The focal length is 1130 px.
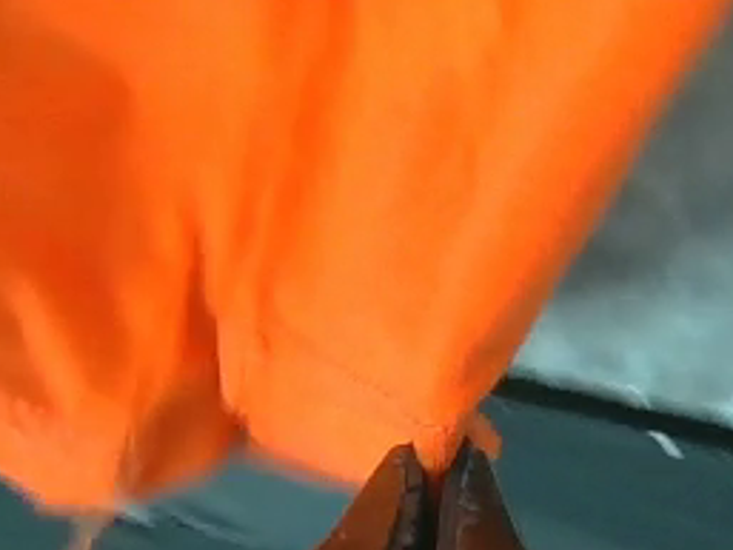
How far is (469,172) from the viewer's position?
0.183 metres

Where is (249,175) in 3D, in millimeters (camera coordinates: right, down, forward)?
(-21, -18, 213)

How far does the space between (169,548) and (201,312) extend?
0.407 feet

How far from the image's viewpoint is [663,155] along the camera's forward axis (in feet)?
0.647

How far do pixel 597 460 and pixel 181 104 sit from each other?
0.110 metres

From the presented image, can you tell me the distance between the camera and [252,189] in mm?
212

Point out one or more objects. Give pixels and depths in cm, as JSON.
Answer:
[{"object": "orange t-shirt", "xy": [258, 61], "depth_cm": 20.9}]

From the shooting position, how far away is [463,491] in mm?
124

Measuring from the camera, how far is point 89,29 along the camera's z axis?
0.224m

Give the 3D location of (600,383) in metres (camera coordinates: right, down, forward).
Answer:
(0.048, 0.022, 0.226)

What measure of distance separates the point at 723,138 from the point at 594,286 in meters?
0.041

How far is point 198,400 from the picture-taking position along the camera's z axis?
218 mm

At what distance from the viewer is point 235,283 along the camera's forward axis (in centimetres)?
21.3

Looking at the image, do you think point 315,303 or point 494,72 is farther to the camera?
point 315,303

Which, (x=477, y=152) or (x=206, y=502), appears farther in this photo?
(x=206, y=502)

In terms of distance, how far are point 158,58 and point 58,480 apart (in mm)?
81

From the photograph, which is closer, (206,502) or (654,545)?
(654,545)

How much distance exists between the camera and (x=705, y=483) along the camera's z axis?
22.0 centimetres
